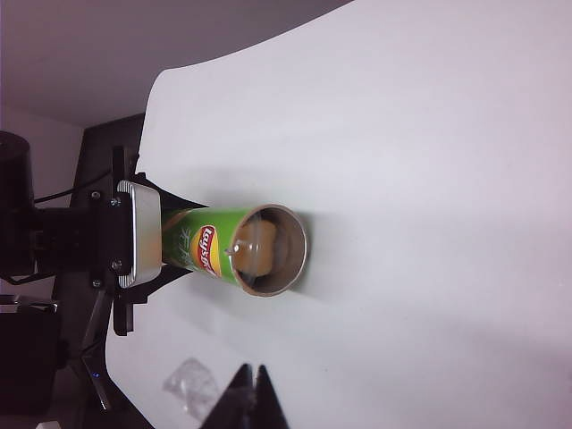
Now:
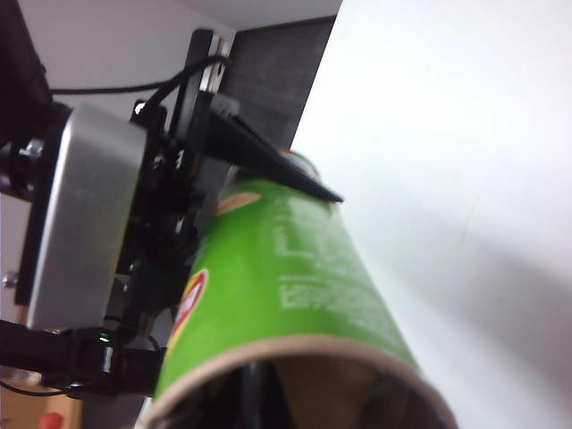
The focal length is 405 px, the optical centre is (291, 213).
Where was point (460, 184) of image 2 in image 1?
hidden
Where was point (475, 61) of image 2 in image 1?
[237, 137]
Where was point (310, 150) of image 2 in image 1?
hidden
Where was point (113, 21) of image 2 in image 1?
out of view
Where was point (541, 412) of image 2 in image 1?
[311, 381]
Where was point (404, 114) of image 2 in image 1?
[202, 184]
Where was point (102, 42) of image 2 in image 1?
out of view
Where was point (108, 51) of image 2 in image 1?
out of view
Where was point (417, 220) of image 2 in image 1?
hidden
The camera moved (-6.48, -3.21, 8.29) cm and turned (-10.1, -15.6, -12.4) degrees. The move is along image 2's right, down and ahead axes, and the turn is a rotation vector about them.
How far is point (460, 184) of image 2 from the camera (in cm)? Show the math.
In image 1: hidden, so can't triangulate
Estimated depth: about 31.9 cm
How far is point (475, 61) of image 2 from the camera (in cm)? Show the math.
In image 1: (237, 137)
Lens distortion: small
Corrected for the turn = (237, 137) rotated by (10.1, 15.6, 12.4) degrees = (374, 61)
Shift in x = 374 - 475 = -101 px
Pixels from centre = 374 - 291 = 83 px
Depth = (focal length * move right - pixels from centre * move ahead) / shift = (405 * (-6.48) - 83 * 8.29) / (-101) = (-2624.4 - 688.07) / (-101) = -3312.47 / (-101) = 32.8 cm
